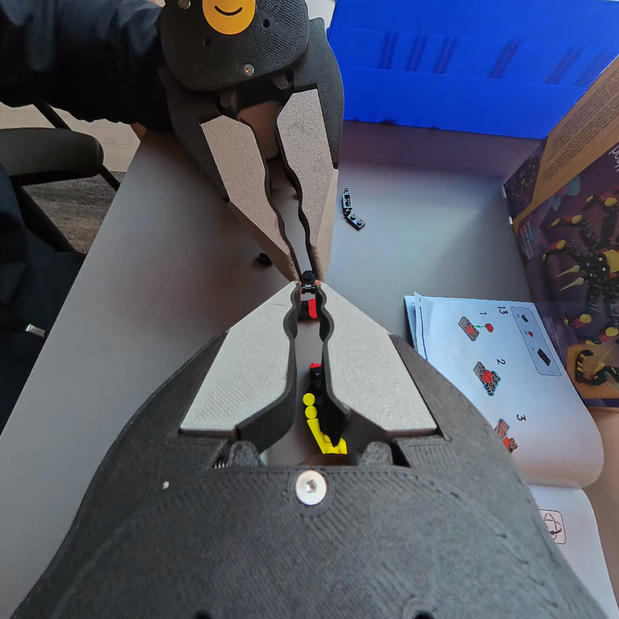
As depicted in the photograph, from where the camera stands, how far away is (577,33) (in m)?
0.187

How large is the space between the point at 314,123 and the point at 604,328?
0.676 feet

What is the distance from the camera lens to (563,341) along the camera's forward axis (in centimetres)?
18.1

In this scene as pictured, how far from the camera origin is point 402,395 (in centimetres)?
7.3

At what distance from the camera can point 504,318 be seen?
19.7cm

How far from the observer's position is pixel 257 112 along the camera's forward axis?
155mm

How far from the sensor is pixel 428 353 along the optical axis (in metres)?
0.180

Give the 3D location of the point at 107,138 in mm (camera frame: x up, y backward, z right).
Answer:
(843, -1279, -995)

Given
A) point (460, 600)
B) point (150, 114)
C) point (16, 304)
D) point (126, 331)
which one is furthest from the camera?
point (150, 114)

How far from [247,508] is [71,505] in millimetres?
200

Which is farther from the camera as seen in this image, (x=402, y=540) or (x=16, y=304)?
(x=16, y=304)

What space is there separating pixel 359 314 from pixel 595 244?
0.564 feet

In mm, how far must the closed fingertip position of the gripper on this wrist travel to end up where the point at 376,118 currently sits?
232

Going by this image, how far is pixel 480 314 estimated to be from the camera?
0.199 metres

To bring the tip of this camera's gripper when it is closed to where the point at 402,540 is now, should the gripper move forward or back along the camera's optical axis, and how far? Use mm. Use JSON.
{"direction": "back", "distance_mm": 109}

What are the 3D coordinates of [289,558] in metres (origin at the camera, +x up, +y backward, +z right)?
(-0.040, -0.041, -0.003)

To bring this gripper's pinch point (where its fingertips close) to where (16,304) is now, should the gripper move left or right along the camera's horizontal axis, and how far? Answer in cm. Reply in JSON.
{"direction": "left", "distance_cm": 25.9}

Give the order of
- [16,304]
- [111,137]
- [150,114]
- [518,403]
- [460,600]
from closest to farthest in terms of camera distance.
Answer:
1. [460,600]
2. [518,403]
3. [16,304]
4. [150,114]
5. [111,137]

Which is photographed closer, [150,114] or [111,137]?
[150,114]

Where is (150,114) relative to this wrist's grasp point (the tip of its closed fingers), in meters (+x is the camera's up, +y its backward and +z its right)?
(0.182, -0.109, -0.160)

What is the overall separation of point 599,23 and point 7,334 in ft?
1.682

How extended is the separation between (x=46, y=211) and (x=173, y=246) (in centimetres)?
143.7

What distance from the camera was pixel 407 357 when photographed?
8.6 centimetres

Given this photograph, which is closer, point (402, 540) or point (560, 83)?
point (402, 540)

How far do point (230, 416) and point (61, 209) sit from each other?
5.258 ft

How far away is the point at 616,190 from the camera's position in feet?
0.497

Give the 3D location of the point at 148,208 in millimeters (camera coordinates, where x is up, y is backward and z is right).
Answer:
(94, -242, -150)
